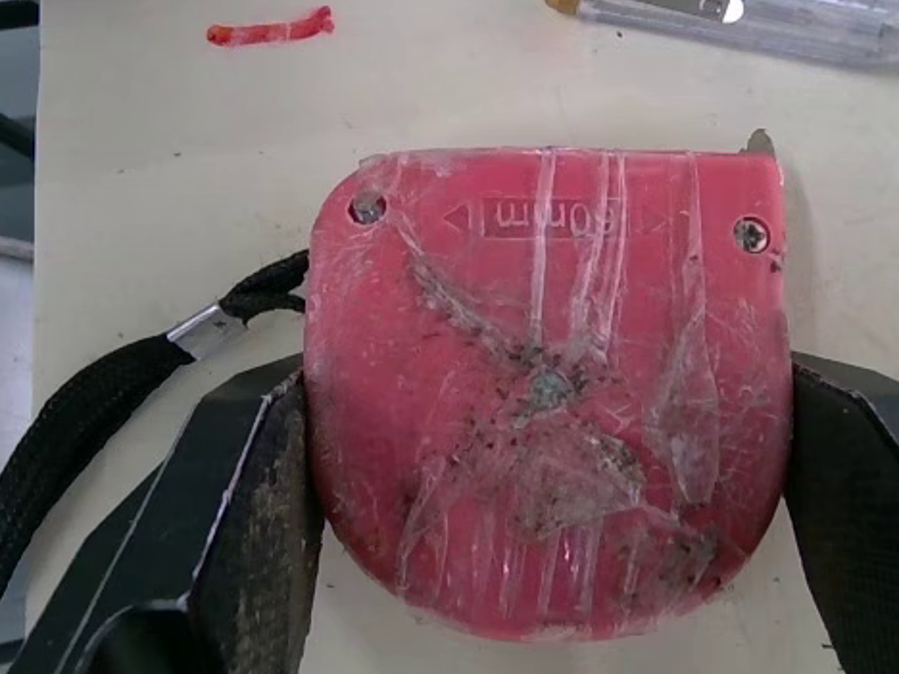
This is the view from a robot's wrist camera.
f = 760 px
The breadth of the red tape measure is about six centimetres.
